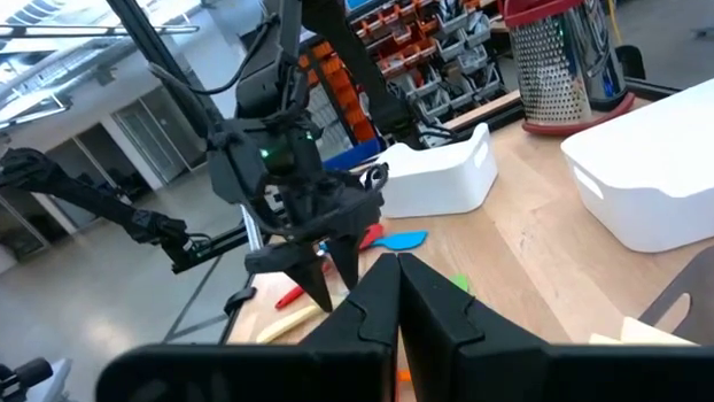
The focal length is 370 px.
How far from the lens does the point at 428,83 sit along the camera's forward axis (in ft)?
7.467

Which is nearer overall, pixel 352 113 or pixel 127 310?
pixel 352 113

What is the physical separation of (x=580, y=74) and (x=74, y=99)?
6.080m

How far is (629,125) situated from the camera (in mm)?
409

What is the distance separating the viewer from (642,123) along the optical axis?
40.7 cm

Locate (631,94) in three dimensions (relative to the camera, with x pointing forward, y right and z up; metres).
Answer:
(0.569, 0.425, 0.164)

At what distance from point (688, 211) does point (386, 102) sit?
1.595 ft

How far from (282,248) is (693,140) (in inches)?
18.26

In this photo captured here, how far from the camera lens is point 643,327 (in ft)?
0.654

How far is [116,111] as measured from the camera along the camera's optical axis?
5082 millimetres

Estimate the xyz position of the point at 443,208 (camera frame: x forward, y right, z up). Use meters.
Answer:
(0.569, 0.133, -0.012)

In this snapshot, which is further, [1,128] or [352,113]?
[1,128]

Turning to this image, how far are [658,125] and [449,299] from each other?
0.470m

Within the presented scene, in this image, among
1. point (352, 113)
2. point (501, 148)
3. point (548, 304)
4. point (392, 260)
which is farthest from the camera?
point (352, 113)

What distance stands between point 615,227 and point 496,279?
0.127 m

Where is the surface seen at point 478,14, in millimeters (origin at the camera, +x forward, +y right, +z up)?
(2105, 688, 1058)

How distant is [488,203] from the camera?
1.795ft

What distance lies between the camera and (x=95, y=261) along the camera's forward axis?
16.178 feet

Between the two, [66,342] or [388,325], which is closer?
[388,325]

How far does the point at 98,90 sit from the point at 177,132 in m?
1.085

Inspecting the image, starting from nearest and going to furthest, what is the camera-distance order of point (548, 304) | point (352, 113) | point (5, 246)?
point (548, 304) < point (352, 113) < point (5, 246)

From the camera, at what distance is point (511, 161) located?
2.036 feet

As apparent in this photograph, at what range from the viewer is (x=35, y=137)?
4.864 m
